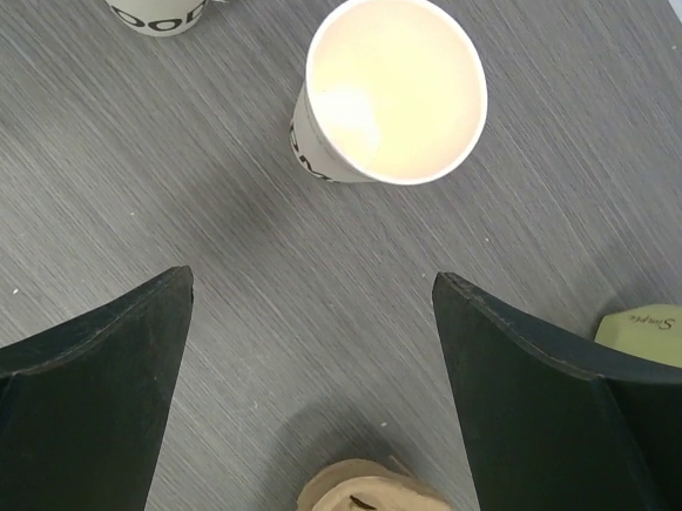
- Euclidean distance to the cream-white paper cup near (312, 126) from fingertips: 8.9cm
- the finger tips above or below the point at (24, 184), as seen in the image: below
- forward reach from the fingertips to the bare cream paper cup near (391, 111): 16.4cm
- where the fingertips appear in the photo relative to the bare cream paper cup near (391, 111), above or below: below
